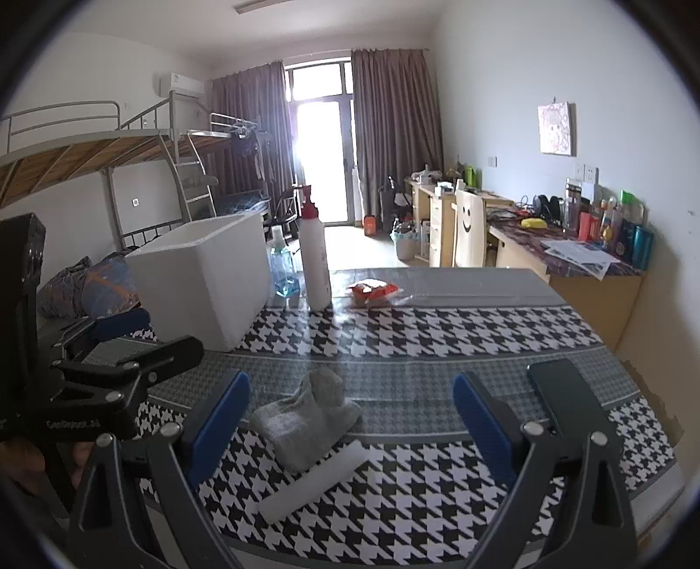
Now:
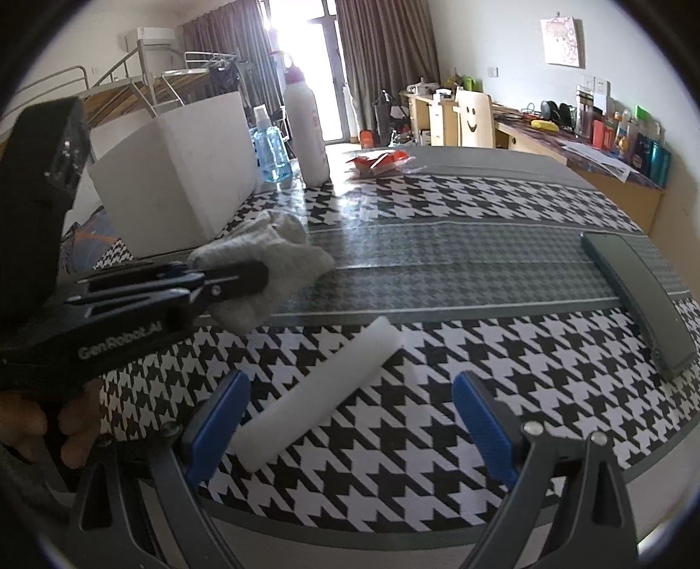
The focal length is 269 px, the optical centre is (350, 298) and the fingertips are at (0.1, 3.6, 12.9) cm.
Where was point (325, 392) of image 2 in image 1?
[318, 483]
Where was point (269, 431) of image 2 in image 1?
[282, 503]
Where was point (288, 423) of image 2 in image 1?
[294, 499]
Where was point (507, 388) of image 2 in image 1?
[434, 489]
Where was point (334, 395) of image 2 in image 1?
[324, 485]
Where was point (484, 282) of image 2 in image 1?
[434, 416]
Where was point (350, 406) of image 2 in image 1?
[332, 492]
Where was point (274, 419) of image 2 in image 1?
[285, 496]
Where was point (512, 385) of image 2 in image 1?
[438, 488]
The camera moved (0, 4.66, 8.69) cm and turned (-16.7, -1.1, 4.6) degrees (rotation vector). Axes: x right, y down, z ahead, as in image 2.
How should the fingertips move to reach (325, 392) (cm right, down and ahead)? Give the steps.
Same point in image 1: (318, 483)
Lens distortion: too large to triangulate
Depth ≈ 12.5 cm
Right of the camera ≈ -1.2 cm
Down from the camera ≈ 4.6 cm
Offset = (right, down, depth) - fingertips = (-1.2, 4.6, 12.5) - (0.1, 3.6, 12.9) = (-1.3, 1.0, -0.4) cm
Between the fingers? yes
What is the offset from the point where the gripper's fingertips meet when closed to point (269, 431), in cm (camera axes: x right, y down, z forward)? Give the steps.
Same point in image 1: (282, 503)
Lens distortion: too large to triangulate
Depth ≈ 11.3 cm
Right of the camera ≈ -3.9 cm
Down from the camera ≈ 6.4 cm
Offset = (right, down, depth) - fingertips = (-3.9, 6.4, 11.3) - (0.1, 3.6, 12.9) = (-4.0, 2.8, -1.6) cm
Between the fingers? no
